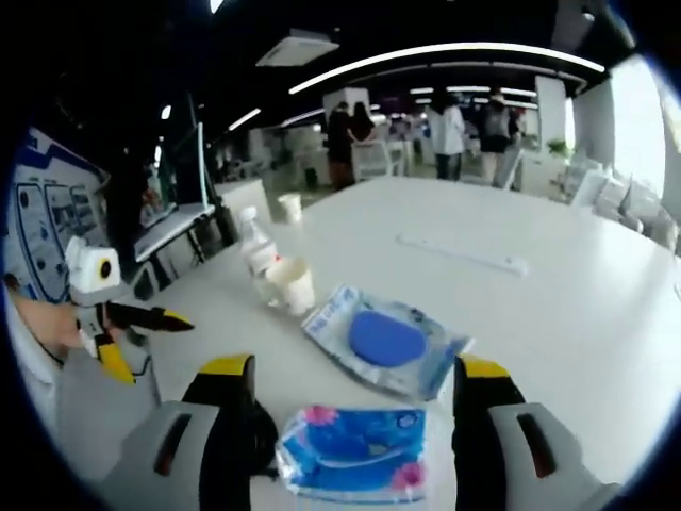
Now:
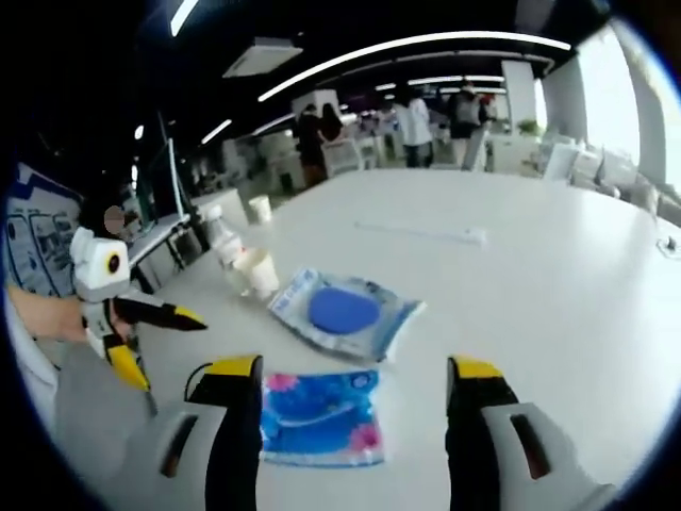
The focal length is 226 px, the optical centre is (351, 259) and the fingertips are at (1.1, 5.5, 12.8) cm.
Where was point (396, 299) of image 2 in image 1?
[443, 332]
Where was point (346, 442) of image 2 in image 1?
[388, 481]
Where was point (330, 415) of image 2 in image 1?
[376, 460]
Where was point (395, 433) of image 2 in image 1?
[439, 470]
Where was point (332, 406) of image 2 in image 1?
[376, 446]
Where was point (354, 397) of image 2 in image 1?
[401, 440]
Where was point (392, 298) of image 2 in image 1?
[439, 330]
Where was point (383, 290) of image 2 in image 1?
[429, 320]
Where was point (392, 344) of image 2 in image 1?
[441, 383]
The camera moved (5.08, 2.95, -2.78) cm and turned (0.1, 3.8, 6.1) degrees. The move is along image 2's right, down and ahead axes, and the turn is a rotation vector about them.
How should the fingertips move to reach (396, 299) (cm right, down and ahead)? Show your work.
In image 1: (443, 332)
Lens distortion: too large to triangulate
Depth ≈ 30.3 cm
Right of the camera ≈ 6.2 cm
Down from the camera ≈ 5.5 cm
From the fingertips = (right, down, depth) - fingertips = (6.2, 5.5, 30.3) - (1.1, 5.5, 12.8) = (5.1, 0.0, 17.5) cm
Between the fingers? no
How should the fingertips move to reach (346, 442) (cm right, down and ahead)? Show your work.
In image 1: (388, 481)
Lens distortion: too large to triangulate
Depth ≈ 15.8 cm
Right of the camera ≈ -0.4 cm
Down from the camera ≈ 16.9 cm
From the fingertips = (right, down, depth) - fingertips = (-0.4, 16.9, 15.8) - (1.1, 5.5, 12.8) = (-1.5, 11.4, 3.0) cm
Between the fingers? no
